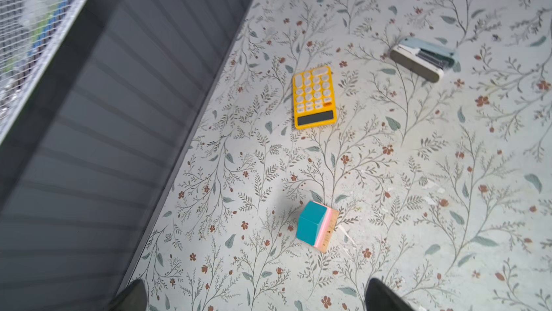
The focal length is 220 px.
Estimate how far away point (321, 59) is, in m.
0.521
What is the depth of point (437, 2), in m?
0.455
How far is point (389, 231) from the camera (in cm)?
37.8
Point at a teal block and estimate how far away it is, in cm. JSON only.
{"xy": [312, 216], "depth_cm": 32.9}
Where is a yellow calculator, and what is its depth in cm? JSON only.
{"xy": [315, 104], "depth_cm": 47.9}
